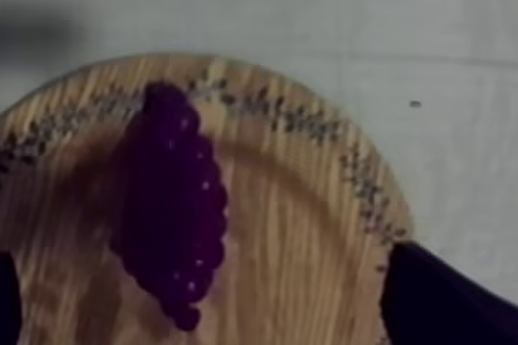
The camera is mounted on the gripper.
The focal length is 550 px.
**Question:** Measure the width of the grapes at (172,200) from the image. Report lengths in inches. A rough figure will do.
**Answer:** I'd put it at 3 inches.

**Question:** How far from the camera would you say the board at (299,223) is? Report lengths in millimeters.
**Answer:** Its depth is about 362 millimeters.

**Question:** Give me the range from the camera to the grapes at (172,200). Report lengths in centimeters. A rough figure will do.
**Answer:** That's 34 centimeters.

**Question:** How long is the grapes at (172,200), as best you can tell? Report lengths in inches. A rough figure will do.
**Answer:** Probably 6 inches.

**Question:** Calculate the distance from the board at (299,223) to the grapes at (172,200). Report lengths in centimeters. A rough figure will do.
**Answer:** Just about 9 centimeters.

